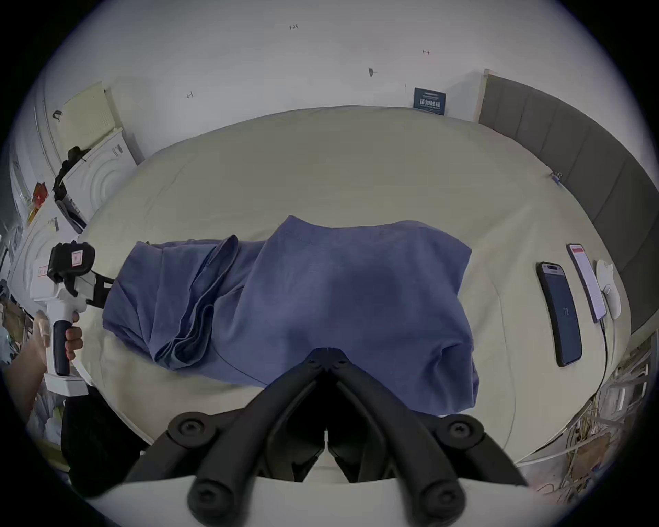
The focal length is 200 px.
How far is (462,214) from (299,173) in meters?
0.263

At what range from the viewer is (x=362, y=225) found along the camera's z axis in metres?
0.225

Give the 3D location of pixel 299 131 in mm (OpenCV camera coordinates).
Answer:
(-84, -375, 465)

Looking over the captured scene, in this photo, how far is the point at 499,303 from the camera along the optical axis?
0.504ft

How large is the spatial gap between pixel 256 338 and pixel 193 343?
0.234ft

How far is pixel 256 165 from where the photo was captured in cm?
34.8

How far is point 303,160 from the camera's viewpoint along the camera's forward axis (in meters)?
0.336

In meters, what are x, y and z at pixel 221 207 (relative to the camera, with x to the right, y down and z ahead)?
(-0.175, -0.092, 0.275)

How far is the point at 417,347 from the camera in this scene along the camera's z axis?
114 mm

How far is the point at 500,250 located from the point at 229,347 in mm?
317

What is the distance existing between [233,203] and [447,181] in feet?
1.163

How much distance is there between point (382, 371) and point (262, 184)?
312 millimetres

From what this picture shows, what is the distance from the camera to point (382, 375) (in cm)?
11.1

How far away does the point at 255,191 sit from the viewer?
28.9cm

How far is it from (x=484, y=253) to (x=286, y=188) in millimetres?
291

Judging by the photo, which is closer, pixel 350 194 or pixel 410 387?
pixel 410 387

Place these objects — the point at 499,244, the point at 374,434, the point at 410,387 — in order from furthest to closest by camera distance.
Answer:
the point at 499,244 > the point at 410,387 > the point at 374,434

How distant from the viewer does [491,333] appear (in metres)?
0.138

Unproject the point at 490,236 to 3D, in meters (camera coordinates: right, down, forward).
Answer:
(0.217, -0.037, 0.202)

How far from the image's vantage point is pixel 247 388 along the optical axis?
0.130 m

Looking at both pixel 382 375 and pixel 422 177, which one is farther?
pixel 422 177

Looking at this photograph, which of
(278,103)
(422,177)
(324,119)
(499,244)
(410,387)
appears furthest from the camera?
(278,103)

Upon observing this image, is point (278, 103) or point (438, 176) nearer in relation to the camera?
point (438, 176)
